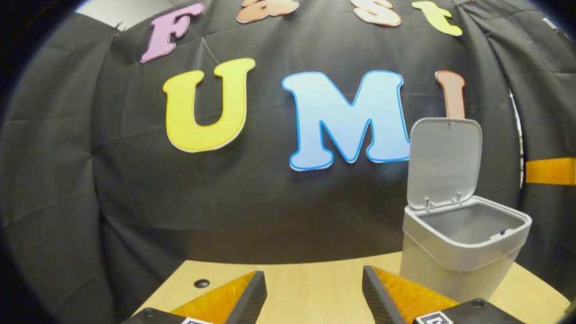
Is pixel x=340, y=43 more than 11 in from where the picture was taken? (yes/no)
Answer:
yes
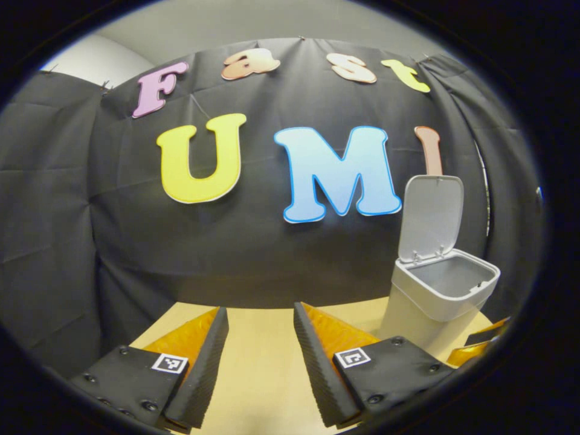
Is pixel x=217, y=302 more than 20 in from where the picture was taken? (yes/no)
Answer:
yes
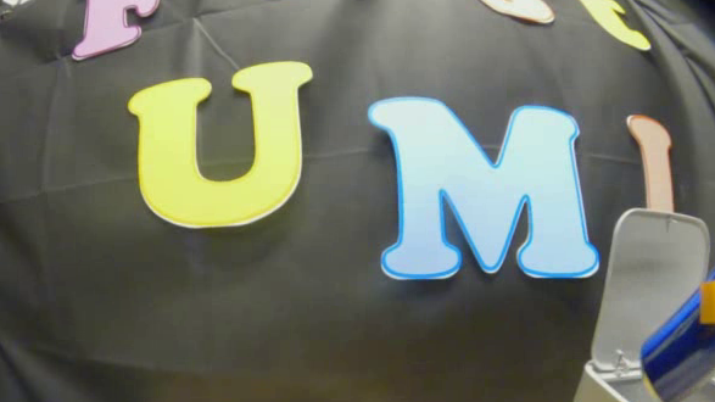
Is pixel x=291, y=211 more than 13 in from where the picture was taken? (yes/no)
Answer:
yes
